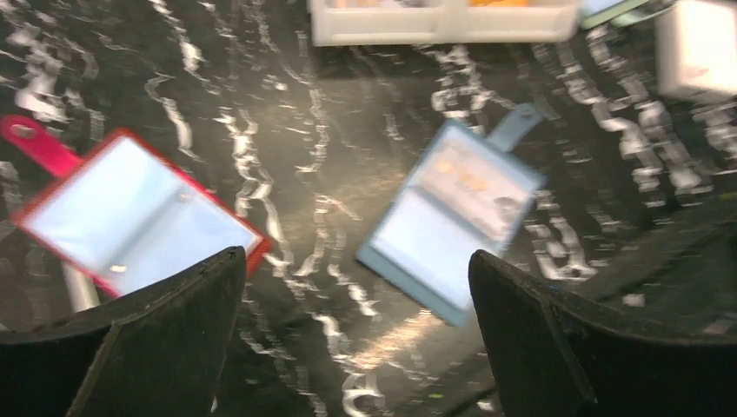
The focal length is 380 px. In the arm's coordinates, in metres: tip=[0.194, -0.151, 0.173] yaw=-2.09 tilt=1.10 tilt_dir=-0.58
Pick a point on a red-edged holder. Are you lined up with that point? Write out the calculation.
Red-edged holder: at (23, 132)
Going straight down, the gripper lands at: (334, 276)
Gap right in the picture ~ -0.249 m
Gap up in the picture ~ 0.110 m
Picture right, in the arm's axes = (cos(yaw), sin(yaw)) = (cos(-2.09), sin(-2.09)) = (-0.496, -0.868)
Picture up, in the arm's axes = (-sin(yaw), cos(yaw)) = (0.868, -0.496)
Move = gap right * picture right + gap up * picture up = -0.249 * (-0.496, -0.868) + 0.110 * (0.868, -0.496) = (0.219, 0.162) m
Target = tip + move = (0.194, -0.151) + (0.219, 0.162) = (0.413, 0.011) m
Length of the move = sqrt(0.219**2 + 0.162**2) = 0.272 m
Lined up (within 0.02 m)? 0.272 >= 0.02, so no
